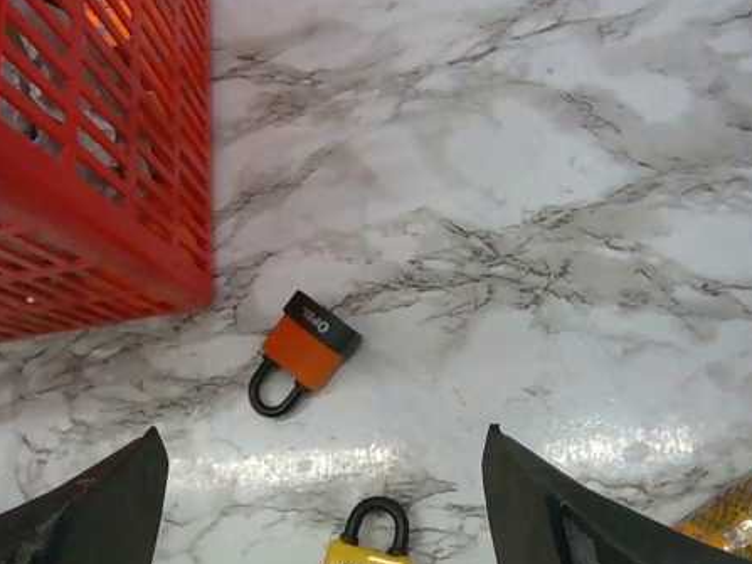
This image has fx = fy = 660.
Looking down the gripper's axis, the fingertips are behind the orange padlock by 6.6 inches.
The black shackle located at (381, 502) is located 8.2 inches from the end effector's fingertips.
The lateral shift required before the jaws line up with the orange padlock is 0.6 inches left.
